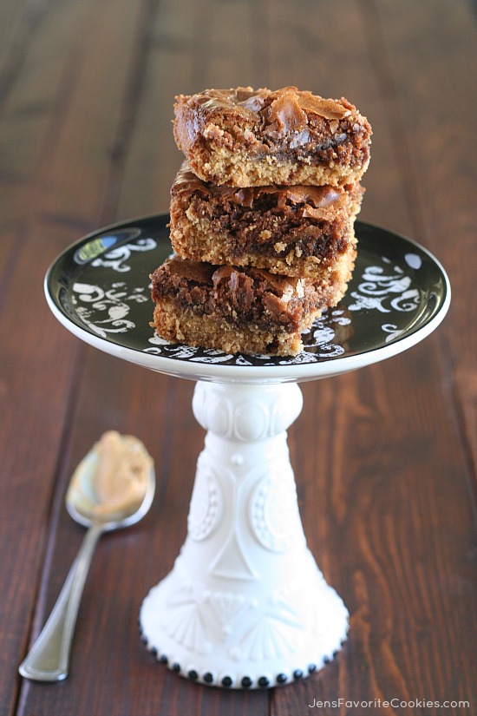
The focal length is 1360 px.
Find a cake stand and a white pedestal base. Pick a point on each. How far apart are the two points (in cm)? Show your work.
Cake stand: at (246, 455), depth ~ 60.3 cm
White pedestal base: at (244, 555), depth ~ 61.2 cm
Gap across the image ~ 4.5 cm
Depth gap = 61.2 - 60.3 = 0.9 cm
Total distance = sqrt(gap across the image**2 + depth gap**2) = sqrt(4.5**2 + 0.9**2) = 4.6 cm
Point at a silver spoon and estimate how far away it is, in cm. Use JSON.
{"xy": [101, 512], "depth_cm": 69.5}
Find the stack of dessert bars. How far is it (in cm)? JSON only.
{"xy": [260, 217], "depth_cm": 54.8}
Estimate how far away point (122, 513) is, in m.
0.696
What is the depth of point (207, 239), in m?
0.558
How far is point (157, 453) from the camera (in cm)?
74.7
